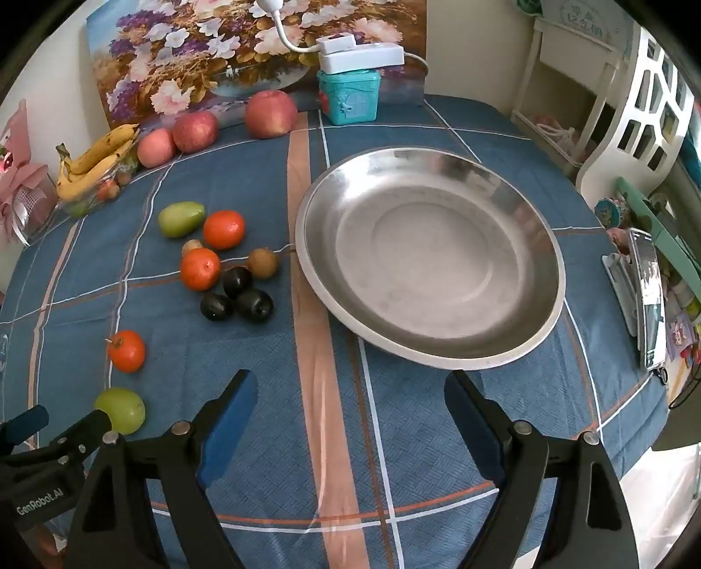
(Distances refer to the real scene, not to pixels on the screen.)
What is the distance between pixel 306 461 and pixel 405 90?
20.91 inches

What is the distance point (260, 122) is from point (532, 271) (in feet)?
1.224

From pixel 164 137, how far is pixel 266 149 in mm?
200

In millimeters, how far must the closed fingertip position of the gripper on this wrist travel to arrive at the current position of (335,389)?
52

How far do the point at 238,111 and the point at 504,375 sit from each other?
519 millimetres

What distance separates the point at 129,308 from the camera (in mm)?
203

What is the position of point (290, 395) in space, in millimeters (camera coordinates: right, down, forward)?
(-40, 64, 172)

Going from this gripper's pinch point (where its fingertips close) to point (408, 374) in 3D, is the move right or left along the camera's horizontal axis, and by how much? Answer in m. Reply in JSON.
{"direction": "right", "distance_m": 0.039}

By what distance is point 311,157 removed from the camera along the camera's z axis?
0.285 m

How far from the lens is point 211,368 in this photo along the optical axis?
0.179 meters

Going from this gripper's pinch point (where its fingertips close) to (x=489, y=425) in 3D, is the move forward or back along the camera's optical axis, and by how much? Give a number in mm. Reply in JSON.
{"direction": "back", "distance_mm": 61}

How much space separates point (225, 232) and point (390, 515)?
25.2 centimetres

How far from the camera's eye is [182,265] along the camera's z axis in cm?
19.3

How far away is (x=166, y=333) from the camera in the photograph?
0.192 meters

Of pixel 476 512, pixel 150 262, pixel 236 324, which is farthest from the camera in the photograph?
pixel 150 262

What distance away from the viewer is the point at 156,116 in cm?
29.9

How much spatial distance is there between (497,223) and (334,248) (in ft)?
0.568

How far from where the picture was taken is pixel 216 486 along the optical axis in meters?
0.138

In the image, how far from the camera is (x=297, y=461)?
0.151 metres

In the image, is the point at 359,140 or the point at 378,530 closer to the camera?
the point at 378,530

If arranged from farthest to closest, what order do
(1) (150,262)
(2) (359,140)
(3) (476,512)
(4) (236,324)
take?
(2) (359,140)
(1) (150,262)
(4) (236,324)
(3) (476,512)

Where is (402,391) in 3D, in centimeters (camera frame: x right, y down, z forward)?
(3.6, 6.2, 17.2)

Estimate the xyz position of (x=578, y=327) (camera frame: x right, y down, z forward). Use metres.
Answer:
(0.220, 0.026, 0.187)

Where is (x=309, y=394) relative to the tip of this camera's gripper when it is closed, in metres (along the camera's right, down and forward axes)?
(-0.028, 0.027, 0.043)

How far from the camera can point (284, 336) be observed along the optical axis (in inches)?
7.54

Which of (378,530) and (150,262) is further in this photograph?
(150,262)

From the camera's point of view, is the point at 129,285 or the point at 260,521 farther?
the point at 129,285
